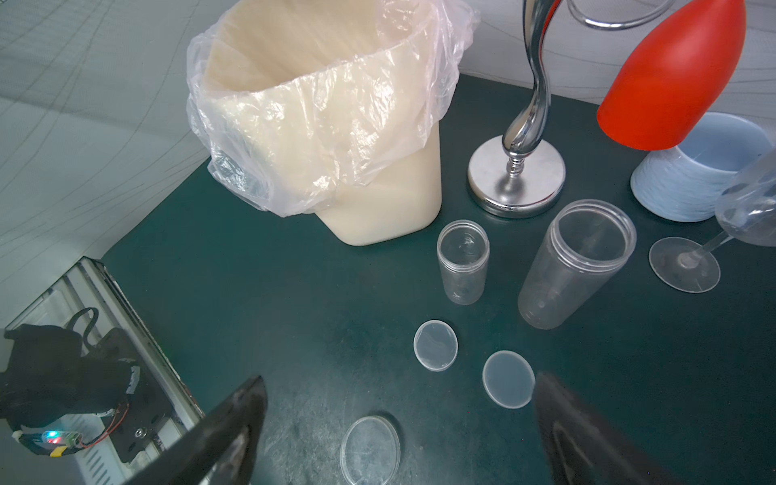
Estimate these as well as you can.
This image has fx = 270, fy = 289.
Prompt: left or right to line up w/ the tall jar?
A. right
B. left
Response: A

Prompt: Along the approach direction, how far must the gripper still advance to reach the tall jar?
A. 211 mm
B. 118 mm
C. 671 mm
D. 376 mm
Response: B

